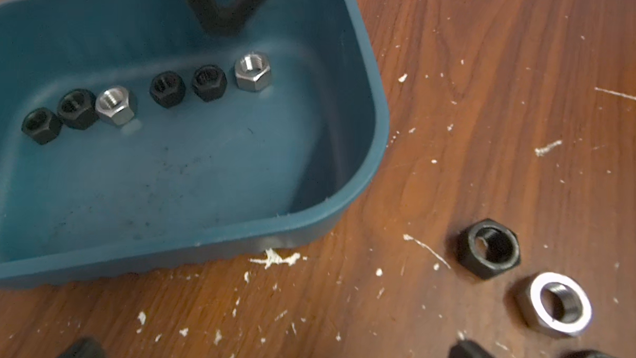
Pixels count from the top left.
the silver nut located at (563,322) lateral displacement	Right 13cm.
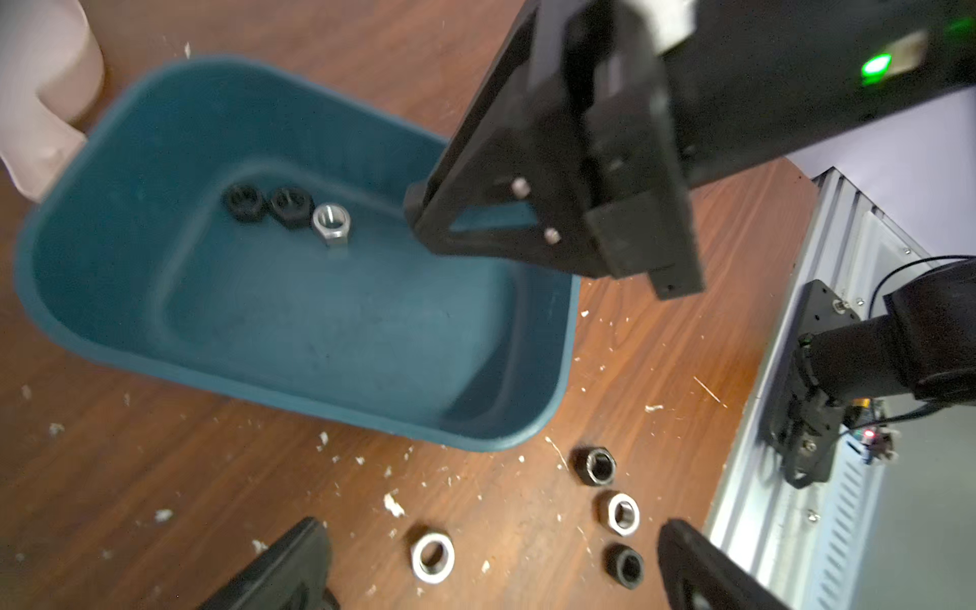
the black nut located at (293,206) lateral displacement	Left 13cm.
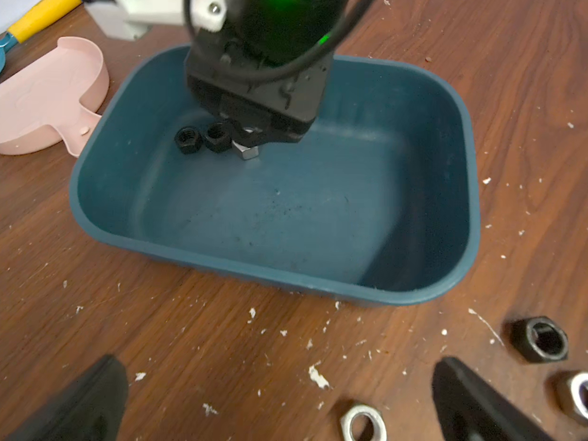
the black nut located at (540,341) lateral displacement	Right 17cm.
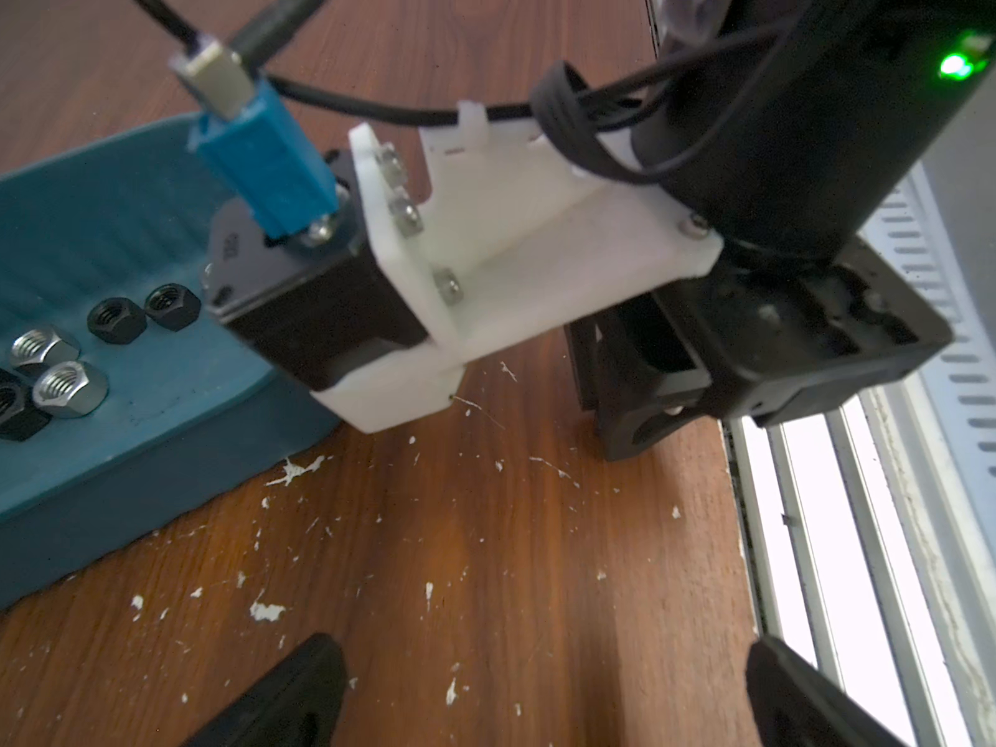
the black nut located at (116,320) lateral displacement	Left 22cm.
